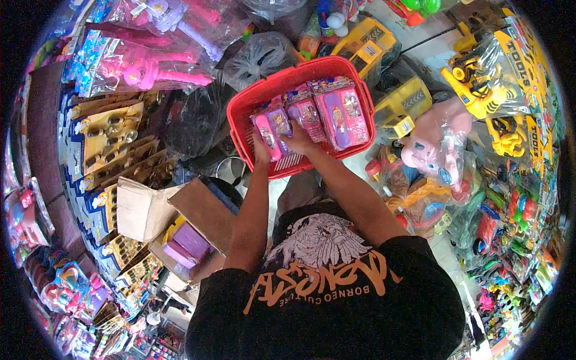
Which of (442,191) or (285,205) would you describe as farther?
(442,191)

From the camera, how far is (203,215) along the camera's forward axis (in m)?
0.52

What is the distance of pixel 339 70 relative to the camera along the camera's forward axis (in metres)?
0.43

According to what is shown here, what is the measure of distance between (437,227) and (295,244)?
1399 millimetres

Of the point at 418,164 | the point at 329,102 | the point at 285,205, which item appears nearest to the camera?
the point at 329,102

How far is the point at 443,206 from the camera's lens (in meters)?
0.85

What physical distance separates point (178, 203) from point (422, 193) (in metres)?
1.25

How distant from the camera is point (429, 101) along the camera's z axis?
75.2 cm

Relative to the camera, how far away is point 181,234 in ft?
2.37

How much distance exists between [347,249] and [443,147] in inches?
25.77

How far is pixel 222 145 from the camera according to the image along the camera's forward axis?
1.14 metres

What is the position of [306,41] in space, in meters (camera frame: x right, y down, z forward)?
(0.094, -0.749, 0.784)

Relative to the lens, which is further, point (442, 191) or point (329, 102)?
point (442, 191)

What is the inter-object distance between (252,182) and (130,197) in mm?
440

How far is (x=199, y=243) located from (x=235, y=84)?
73.5 centimetres

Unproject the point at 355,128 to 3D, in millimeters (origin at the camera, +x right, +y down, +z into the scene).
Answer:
(180, -142, 465)

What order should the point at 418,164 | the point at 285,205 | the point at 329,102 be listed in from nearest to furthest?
the point at 329,102, the point at 285,205, the point at 418,164

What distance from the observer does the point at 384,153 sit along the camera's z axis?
110.6 cm

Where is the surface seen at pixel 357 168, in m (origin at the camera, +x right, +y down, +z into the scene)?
(0.512, -0.094, 1.308)

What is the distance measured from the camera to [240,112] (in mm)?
515

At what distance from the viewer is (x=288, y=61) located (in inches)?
28.39

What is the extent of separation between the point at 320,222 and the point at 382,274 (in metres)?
0.19

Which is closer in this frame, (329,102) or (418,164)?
(329,102)
